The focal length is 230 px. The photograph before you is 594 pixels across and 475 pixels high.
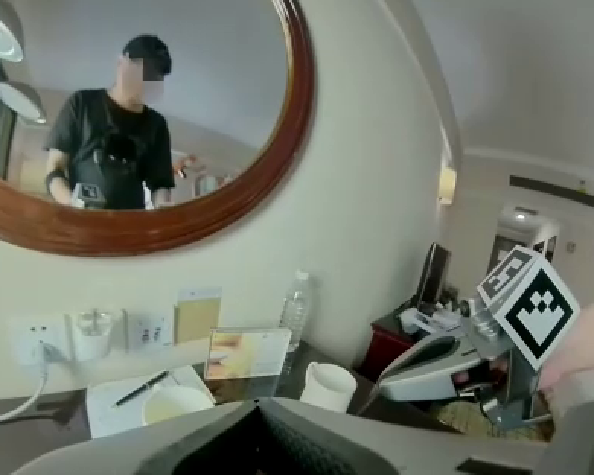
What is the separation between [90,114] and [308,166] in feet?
1.578

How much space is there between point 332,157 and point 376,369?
110.0 cm

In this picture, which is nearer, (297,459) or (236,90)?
(297,459)

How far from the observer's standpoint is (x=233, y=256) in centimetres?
46.6

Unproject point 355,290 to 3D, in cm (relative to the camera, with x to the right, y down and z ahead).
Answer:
(25.1, 21.5, 95.5)

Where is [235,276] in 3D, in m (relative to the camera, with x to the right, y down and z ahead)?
(-0.132, 0.082, 0.476)

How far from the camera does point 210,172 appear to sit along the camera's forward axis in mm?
389

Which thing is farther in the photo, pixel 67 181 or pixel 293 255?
pixel 293 255

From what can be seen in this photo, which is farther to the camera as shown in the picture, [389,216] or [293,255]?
[389,216]

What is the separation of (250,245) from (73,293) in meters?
0.348

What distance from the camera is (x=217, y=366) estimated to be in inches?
14.88

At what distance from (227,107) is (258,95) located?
0.282ft

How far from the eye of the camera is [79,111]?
8.79 inches

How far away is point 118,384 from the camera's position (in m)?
0.265

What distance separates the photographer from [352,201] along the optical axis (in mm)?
808

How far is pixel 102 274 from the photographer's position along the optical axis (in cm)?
27.3

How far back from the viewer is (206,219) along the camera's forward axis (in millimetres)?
381

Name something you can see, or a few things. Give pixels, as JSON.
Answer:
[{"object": "mug", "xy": [326, 385]}]
